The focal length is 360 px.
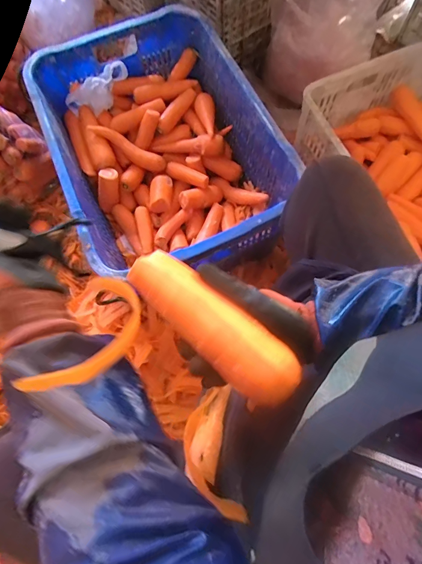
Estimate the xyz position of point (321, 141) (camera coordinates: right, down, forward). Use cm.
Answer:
(24.3, -30.6, 77.6)

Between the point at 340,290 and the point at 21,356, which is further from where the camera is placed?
the point at 340,290

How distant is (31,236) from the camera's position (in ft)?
1.142

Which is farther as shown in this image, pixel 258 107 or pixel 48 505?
pixel 258 107

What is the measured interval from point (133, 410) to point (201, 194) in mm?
651

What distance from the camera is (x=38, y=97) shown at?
75.5cm

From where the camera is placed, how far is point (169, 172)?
0.880 metres

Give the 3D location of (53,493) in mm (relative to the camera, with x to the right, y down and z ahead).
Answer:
(-107, 143, 244)

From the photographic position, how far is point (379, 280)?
32.9 centimetres

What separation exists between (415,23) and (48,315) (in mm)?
1445

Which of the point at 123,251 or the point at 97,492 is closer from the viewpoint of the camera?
the point at 97,492

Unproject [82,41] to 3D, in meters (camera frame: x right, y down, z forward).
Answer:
(-0.291, -0.542, 0.805)

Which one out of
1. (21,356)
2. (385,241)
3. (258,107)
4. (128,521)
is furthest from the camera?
(258,107)

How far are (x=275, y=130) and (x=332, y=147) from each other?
0.127 metres

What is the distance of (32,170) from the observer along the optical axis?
90.6cm

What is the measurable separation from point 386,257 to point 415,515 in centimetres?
36.0

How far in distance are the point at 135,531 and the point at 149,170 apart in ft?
2.579

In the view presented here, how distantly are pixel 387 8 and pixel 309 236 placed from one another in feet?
4.288

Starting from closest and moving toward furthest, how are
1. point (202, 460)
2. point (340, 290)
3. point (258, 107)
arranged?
point (340, 290)
point (202, 460)
point (258, 107)

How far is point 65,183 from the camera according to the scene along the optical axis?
0.680 m

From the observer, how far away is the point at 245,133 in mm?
834

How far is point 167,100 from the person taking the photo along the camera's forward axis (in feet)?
3.071

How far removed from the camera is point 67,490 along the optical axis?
0.244 metres
